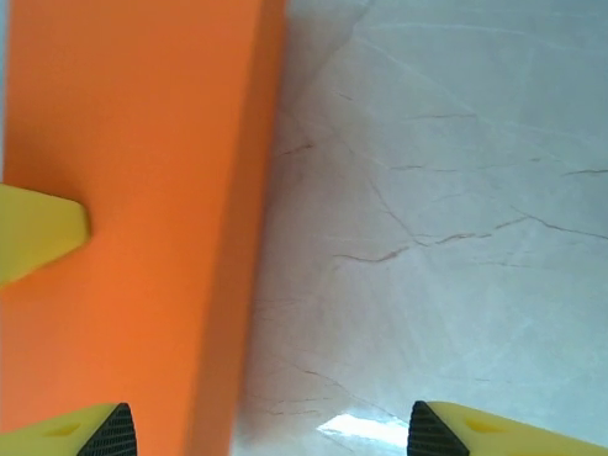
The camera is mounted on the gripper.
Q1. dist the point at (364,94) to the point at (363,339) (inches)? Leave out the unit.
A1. 3.6

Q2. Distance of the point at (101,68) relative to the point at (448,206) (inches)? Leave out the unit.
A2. 5.1

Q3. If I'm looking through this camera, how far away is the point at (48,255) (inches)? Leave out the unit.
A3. 6.1

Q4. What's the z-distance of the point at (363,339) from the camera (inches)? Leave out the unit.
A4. 7.3

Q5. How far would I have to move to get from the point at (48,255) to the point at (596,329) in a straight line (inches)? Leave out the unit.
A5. 6.8

